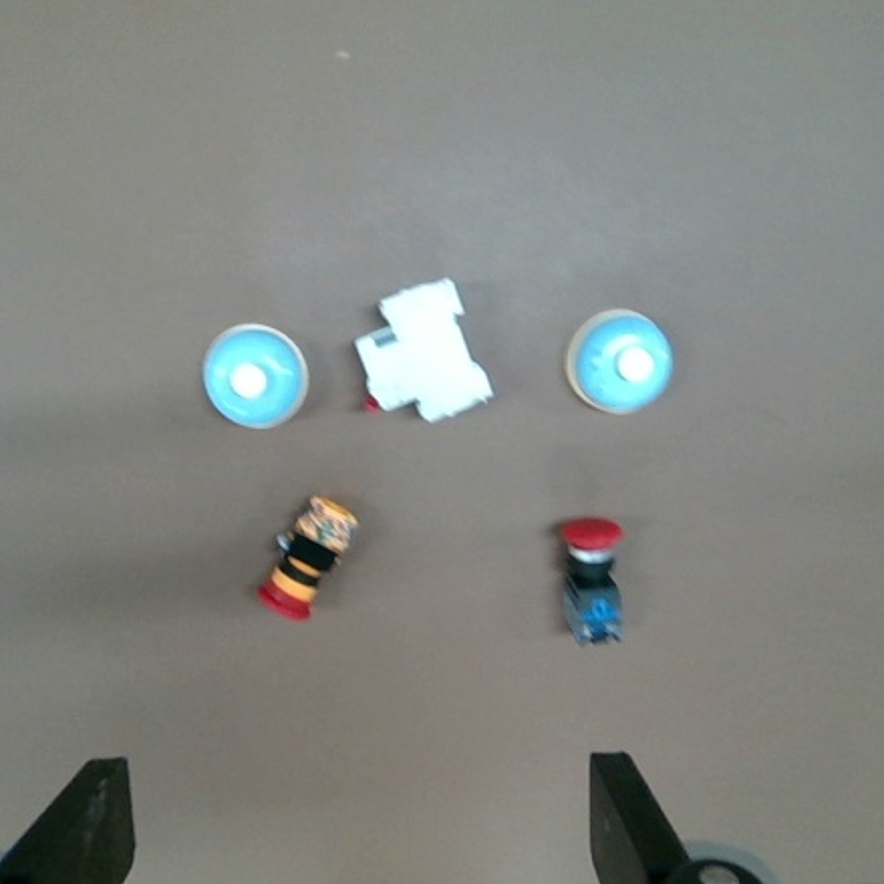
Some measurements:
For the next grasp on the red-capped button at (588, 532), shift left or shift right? From what I can see, right.
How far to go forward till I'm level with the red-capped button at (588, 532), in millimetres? About 344 mm along the axis.
